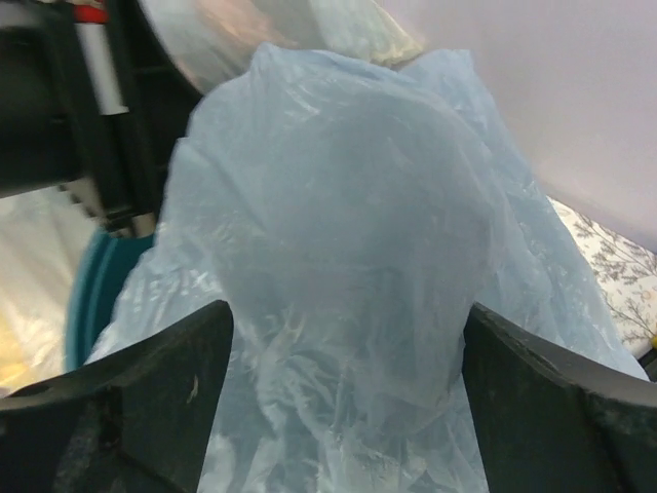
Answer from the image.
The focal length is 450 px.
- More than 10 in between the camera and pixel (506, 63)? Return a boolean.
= true
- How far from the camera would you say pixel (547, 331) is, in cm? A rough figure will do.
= 15
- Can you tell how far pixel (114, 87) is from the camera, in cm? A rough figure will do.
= 16
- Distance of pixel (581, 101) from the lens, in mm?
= 382
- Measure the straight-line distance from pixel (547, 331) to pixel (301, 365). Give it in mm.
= 86
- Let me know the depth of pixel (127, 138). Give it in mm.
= 168
